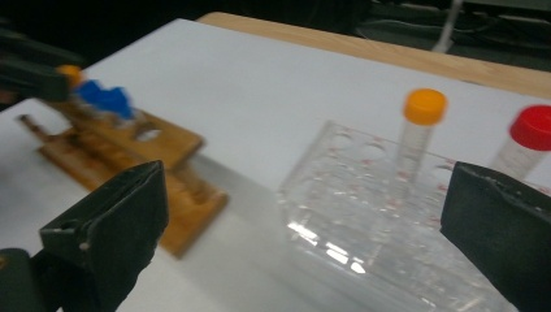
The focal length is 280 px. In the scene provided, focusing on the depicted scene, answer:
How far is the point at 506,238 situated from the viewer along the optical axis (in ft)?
0.216

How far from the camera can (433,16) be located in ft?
5.812

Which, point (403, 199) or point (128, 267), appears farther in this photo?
point (403, 199)

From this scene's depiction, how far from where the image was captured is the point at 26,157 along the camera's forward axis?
1.121 feet

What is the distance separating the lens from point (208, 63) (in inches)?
17.81

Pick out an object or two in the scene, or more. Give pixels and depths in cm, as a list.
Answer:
- red-capped tube (529, 139): 12.6 cm
- wooden rack (130, 152): 21.2 cm

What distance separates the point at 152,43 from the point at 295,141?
0.386 m

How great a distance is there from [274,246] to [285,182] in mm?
74

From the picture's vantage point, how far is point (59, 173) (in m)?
0.316

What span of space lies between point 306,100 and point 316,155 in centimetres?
17.4

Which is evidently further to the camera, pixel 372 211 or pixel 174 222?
pixel 174 222

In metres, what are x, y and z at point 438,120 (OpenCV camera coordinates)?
(0.088, -0.019, 0.151)

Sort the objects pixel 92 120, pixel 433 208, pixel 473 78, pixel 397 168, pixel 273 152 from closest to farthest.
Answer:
pixel 433 208, pixel 397 168, pixel 92 120, pixel 273 152, pixel 473 78

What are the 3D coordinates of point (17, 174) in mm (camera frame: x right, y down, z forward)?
(-297, 22, 323)

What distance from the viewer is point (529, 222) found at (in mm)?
61

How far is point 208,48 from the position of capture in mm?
487

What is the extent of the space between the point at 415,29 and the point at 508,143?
74.34 inches

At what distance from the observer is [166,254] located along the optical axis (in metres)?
0.237
